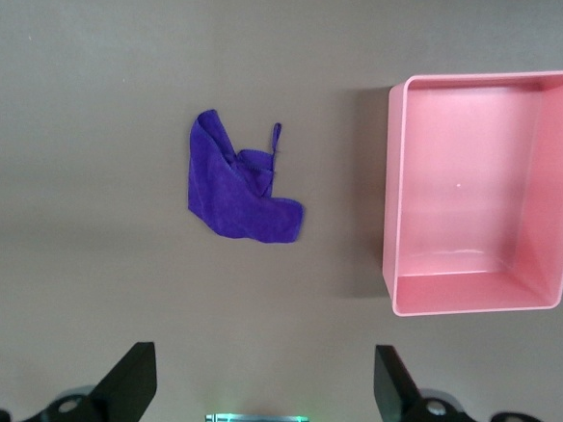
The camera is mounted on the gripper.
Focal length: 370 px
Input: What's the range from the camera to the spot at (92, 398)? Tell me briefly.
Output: About 0.115 metres from the camera.
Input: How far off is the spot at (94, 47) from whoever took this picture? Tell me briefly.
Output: Roughly 0.509 metres.
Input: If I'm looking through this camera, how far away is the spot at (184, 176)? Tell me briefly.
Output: 0.562 metres.
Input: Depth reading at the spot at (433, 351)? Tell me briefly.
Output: Approximately 0.651 metres.
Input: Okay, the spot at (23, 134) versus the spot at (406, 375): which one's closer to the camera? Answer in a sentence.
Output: I'd say the spot at (406, 375).
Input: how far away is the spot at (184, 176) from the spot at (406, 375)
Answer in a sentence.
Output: My estimate is 0.490 metres.
